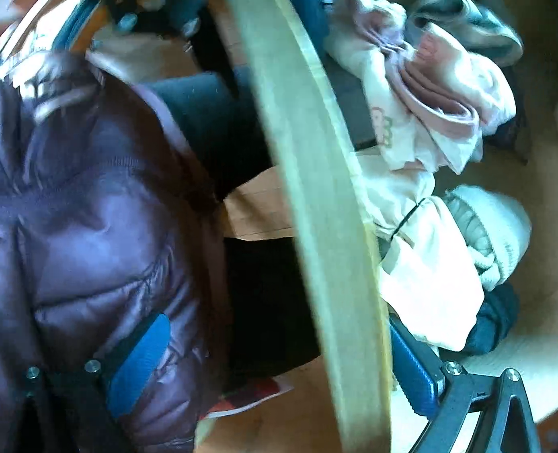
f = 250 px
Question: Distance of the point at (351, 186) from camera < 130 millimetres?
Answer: Yes

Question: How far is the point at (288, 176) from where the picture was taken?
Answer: Around 64 millimetres

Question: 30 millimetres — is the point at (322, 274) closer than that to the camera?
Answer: No

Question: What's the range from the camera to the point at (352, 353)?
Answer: Around 64 millimetres

